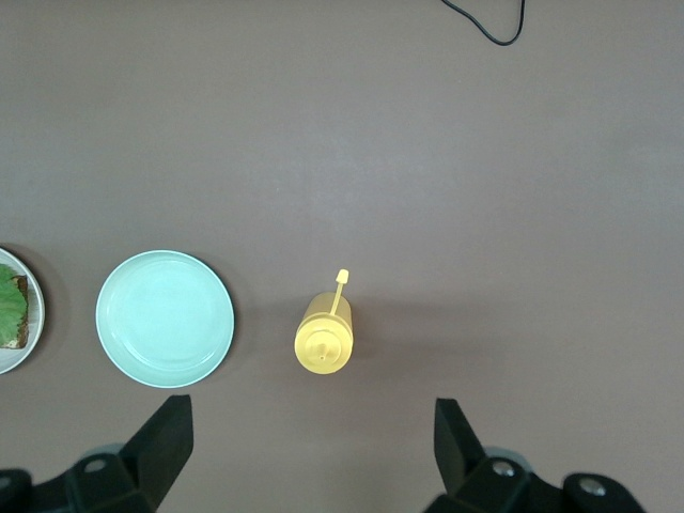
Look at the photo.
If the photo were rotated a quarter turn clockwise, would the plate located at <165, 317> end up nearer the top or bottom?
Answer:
Top
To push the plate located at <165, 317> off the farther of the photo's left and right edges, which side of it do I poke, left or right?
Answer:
Left
